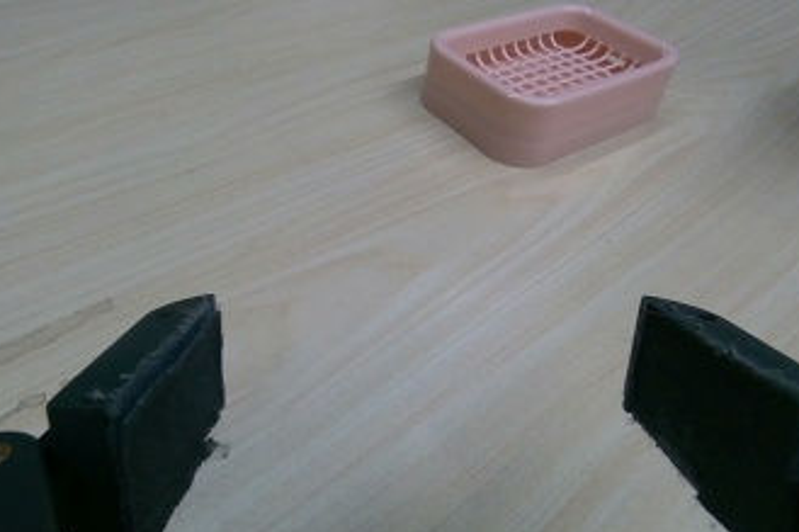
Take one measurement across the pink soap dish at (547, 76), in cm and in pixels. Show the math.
Physical span: about 12.9 cm
Edges: (433, 111), (674, 56)
Apparent span = sqrt((674 - 433)^2 + (111 - 56)^2) = 247 px
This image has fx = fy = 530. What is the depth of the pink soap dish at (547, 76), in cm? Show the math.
Depth = focal length * physical span / apparent span = 530 * 12.9 / 247 = 27.7 cm
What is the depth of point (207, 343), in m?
0.088
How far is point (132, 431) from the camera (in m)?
0.065
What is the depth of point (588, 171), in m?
0.261
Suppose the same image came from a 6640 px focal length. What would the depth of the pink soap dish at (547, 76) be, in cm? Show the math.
Depth = focal length * physical span / apparent span = 6640 * 12.9 / 247 = 346.8 cm
